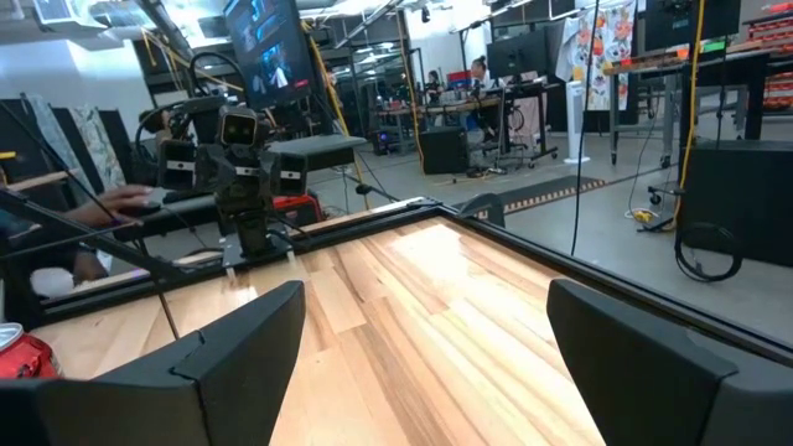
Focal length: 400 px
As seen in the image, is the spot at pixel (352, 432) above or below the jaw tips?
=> below
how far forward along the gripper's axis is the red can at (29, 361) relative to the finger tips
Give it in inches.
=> 2.8
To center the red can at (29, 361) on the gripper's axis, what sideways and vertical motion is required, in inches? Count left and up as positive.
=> [7.8, -3.2]
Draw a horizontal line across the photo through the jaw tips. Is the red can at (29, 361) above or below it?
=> below
